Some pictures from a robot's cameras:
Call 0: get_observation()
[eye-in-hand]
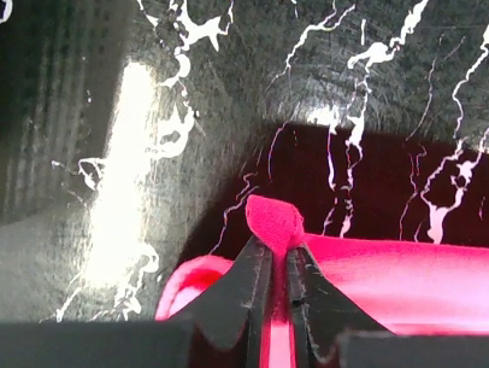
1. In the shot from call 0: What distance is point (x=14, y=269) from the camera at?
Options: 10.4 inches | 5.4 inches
10.4 inches
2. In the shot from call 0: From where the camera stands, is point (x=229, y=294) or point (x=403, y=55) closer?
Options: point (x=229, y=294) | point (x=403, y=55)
point (x=229, y=294)
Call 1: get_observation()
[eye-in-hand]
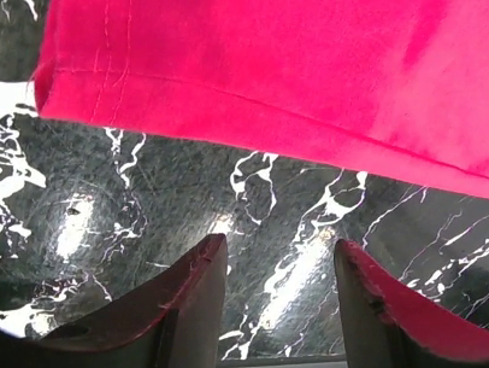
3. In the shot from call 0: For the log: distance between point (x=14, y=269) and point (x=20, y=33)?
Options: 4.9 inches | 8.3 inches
4.9 inches
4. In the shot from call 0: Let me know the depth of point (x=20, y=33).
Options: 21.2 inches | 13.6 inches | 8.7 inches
8.7 inches
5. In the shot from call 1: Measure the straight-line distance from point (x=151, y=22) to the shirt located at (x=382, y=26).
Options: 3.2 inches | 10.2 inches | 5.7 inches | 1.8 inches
3.2 inches
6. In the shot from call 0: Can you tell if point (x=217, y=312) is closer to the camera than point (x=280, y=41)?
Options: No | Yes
Yes
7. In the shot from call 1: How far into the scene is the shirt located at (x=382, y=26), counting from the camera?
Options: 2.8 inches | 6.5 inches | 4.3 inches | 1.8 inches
6.5 inches
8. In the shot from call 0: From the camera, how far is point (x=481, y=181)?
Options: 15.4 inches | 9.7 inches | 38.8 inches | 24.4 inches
9.7 inches
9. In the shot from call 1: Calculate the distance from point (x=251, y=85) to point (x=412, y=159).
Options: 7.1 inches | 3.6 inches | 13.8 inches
3.6 inches
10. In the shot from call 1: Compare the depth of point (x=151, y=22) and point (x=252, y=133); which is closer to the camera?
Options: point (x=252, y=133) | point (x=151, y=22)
point (x=151, y=22)
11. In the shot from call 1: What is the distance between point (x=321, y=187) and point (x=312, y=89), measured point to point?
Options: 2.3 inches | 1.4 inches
2.3 inches
